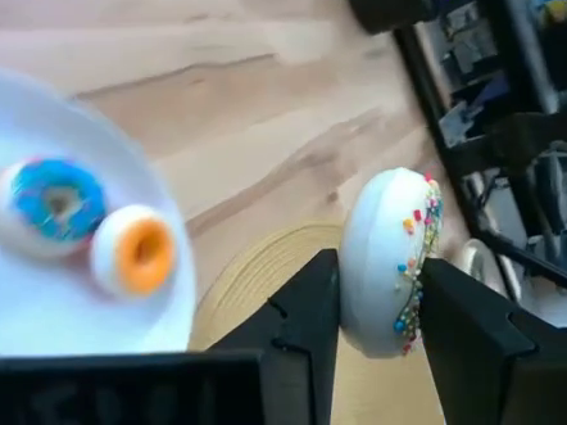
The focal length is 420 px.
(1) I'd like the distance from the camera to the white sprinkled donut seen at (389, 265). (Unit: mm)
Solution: 92 mm or so.
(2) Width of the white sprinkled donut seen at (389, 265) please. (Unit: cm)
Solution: roughly 2 cm
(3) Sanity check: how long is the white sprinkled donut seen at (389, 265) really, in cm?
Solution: 5 cm end to end.
